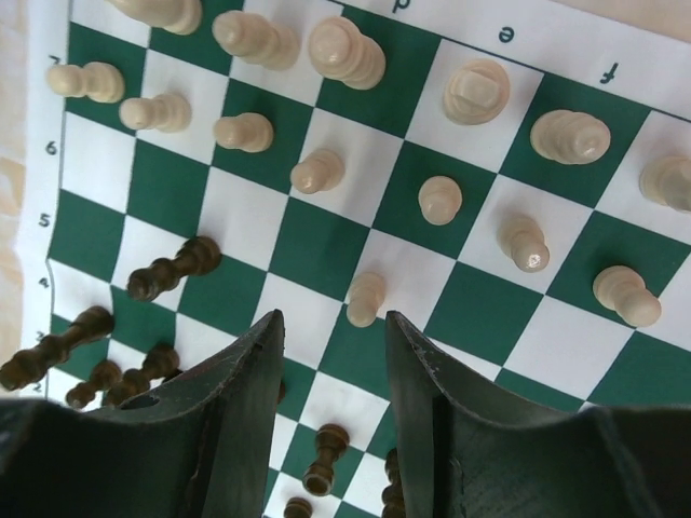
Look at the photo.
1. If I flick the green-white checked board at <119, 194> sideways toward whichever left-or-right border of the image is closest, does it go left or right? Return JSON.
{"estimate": "left"}
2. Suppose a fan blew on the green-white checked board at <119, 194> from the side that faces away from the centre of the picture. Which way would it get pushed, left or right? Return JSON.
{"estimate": "right"}
